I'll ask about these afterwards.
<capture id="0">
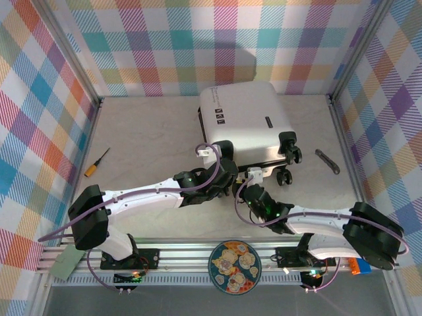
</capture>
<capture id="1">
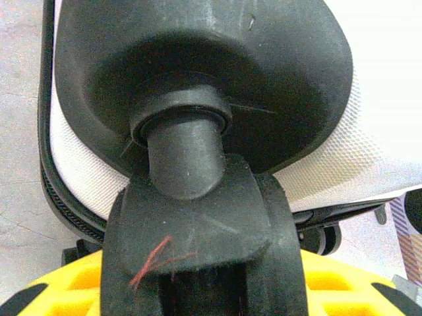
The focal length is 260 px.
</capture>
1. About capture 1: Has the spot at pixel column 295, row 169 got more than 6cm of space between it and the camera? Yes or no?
yes
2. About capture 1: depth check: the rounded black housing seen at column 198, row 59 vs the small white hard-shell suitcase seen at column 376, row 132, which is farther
small white hard-shell suitcase
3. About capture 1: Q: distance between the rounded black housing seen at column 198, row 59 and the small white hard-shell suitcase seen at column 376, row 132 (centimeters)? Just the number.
6.5
